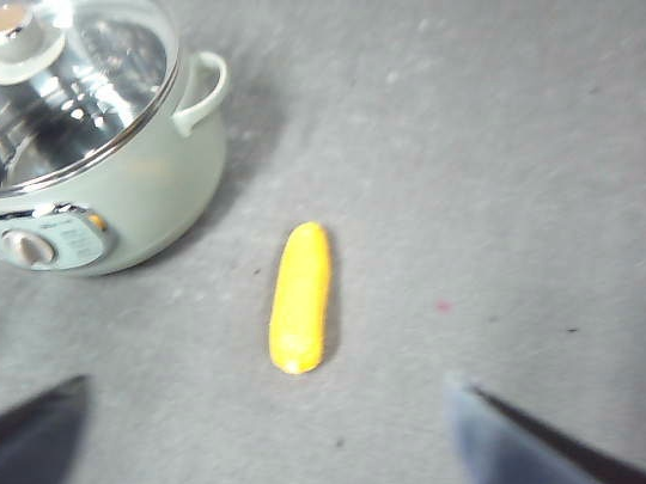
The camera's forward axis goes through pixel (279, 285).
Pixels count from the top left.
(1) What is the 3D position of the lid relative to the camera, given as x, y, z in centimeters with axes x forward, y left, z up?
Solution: (52.3, 23.1, 18.6)
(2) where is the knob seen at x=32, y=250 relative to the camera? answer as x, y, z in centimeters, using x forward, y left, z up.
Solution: (42.6, 19.4, 2.7)
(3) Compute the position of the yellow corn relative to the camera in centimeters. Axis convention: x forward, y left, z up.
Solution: (40.6, -1.4, -2.6)
